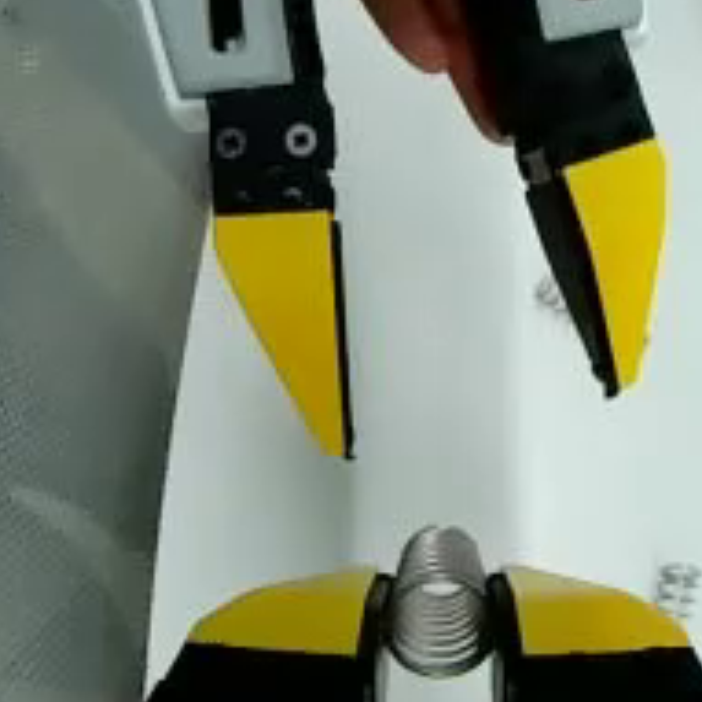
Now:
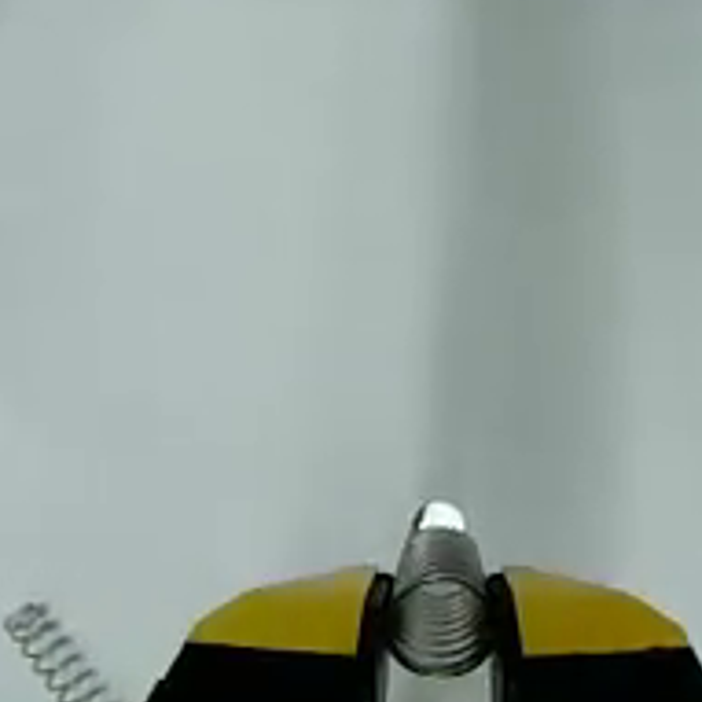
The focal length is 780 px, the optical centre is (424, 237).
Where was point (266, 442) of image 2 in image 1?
[673, 173]
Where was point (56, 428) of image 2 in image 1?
hidden
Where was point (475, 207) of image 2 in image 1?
out of view
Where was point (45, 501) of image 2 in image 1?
hidden
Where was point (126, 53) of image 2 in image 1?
out of view
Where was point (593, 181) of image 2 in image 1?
out of view
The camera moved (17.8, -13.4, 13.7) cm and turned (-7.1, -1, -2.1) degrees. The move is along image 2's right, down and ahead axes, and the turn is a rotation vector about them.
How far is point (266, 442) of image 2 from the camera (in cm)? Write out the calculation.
Same point in image 1: (673, 173)
Lens distortion: too large to triangulate
Depth by eye ~ 22.4 cm
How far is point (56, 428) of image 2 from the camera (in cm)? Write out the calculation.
Same point in image 1: hidden, so can't triangulate
Depth by eye ~ 22.5 cm
